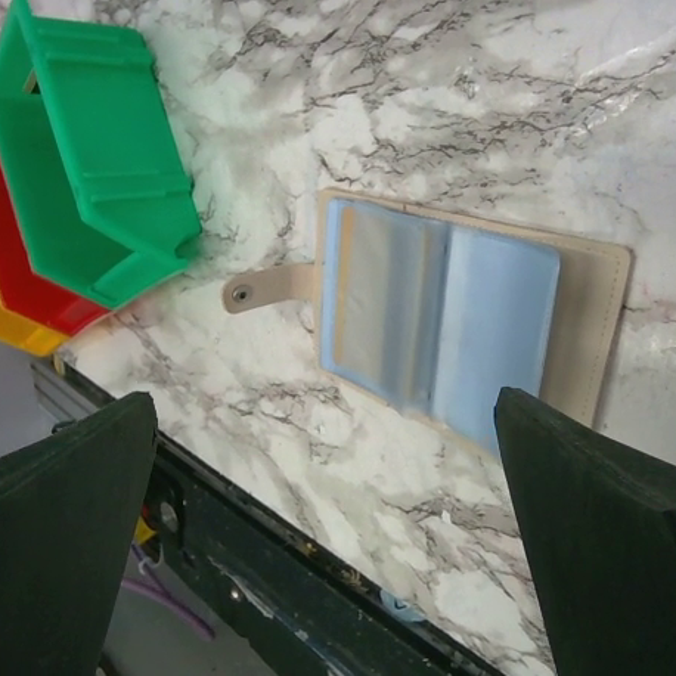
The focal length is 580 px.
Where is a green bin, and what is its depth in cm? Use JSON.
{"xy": [99, 185], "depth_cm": 34.3}
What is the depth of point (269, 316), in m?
0.36
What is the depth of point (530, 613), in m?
0.27
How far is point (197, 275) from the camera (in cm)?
41.6
